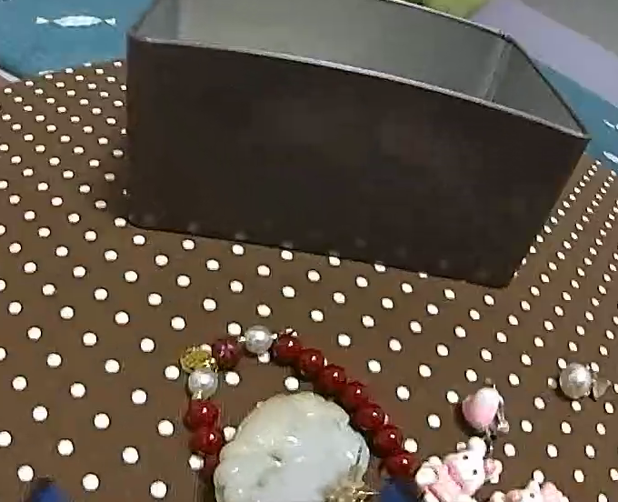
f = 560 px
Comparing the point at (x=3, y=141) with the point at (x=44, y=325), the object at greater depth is the point at (x=3, y=141).
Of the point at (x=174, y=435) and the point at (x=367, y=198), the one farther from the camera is the point at (x=367, y=198).
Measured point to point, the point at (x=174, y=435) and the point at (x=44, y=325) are 0.052 metres apart.
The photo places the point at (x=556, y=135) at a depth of 0.159 metres.
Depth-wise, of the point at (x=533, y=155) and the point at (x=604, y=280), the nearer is the point at (x=533, y=155).
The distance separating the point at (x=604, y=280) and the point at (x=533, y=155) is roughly 0.098 metres.
